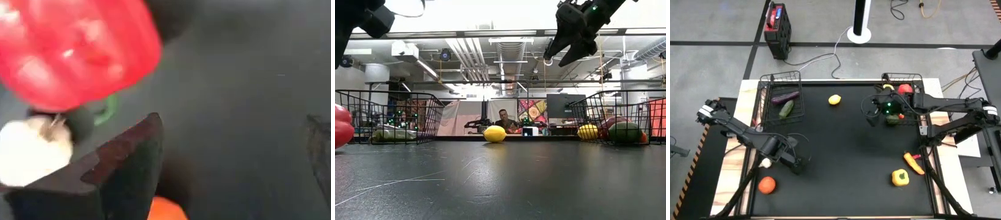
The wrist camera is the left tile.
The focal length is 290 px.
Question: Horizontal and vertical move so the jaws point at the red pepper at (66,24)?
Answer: 7.3 centimeters to the left; 3.4 centimeters up.

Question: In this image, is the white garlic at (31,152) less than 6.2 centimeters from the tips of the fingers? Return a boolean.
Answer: False

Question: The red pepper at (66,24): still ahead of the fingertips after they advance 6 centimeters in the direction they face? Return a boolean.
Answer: False

